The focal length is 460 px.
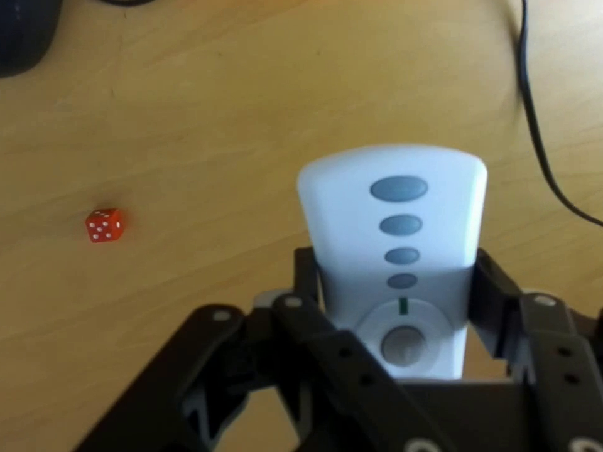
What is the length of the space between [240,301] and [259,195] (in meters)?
0.08

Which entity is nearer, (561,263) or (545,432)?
(545,432)

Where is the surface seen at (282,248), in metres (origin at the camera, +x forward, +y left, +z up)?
(0.301, 0.013, -0.015)

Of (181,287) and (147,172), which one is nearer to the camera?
(147,172)

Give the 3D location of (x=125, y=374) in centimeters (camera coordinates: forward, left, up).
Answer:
(33.8, 12.9, -10.9)

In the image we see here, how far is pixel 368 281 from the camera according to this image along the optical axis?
14.7 centimetres

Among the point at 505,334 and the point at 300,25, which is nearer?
the point at 505,334

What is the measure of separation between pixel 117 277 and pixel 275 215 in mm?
112

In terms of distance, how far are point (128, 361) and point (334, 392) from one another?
28.8cm

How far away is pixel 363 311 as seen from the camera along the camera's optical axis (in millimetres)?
150

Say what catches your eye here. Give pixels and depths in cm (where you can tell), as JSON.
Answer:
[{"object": "die", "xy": [105, 226], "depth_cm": 26.8}, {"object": "white remote", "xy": [398, 242], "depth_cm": 14.3}, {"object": "cable", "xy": [537, 139]}]

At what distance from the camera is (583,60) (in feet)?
0.86

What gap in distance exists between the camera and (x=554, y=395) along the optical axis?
81 mm

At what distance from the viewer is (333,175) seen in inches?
5.49

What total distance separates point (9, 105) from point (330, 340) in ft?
0.79

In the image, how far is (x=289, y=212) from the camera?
11.41 inches

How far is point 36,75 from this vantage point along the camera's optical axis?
0.24 meters

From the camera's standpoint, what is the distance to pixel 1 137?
0.845 ft
